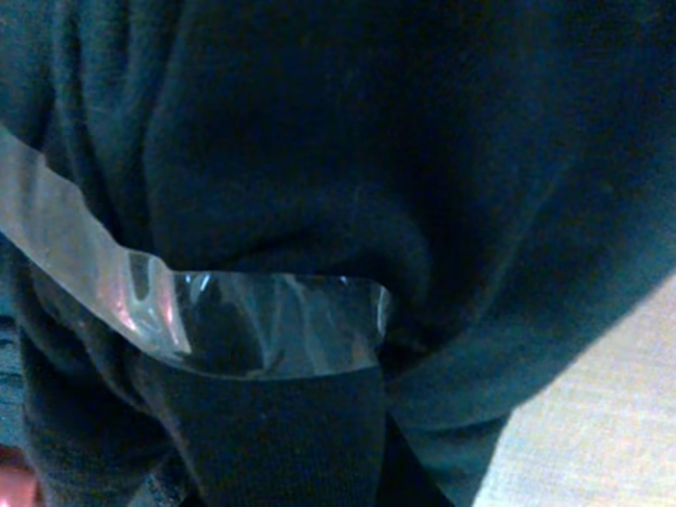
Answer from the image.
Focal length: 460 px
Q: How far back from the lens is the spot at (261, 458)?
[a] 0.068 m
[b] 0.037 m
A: a
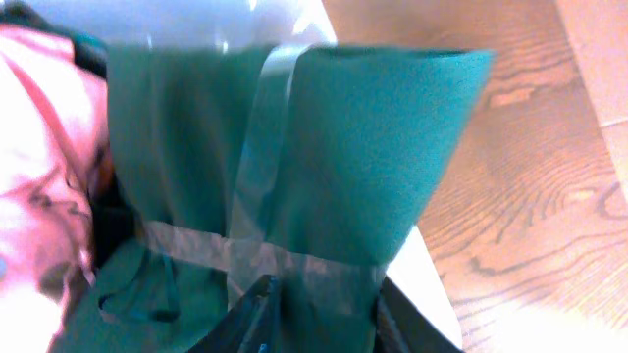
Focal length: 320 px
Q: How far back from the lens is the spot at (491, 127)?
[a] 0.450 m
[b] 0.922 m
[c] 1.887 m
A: a
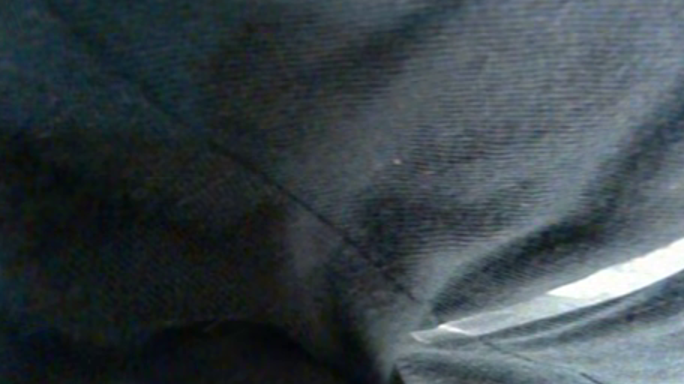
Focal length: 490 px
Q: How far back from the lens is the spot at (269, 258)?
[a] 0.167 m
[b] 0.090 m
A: b
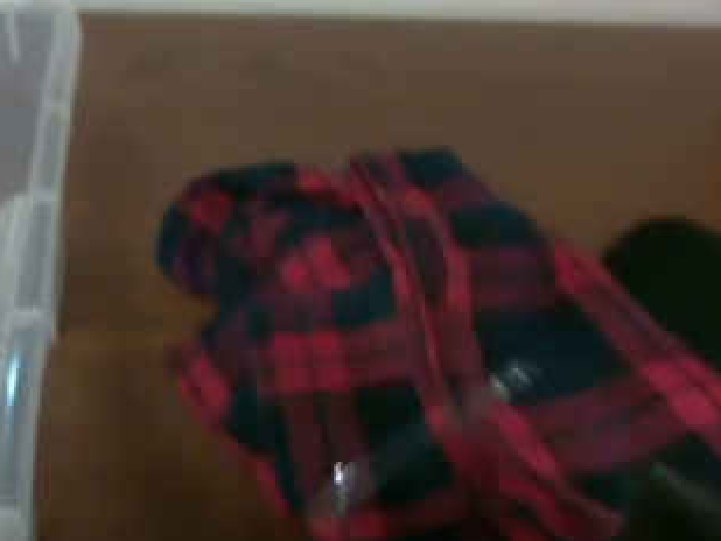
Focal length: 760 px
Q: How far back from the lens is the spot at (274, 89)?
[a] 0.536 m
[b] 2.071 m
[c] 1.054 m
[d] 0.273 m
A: a
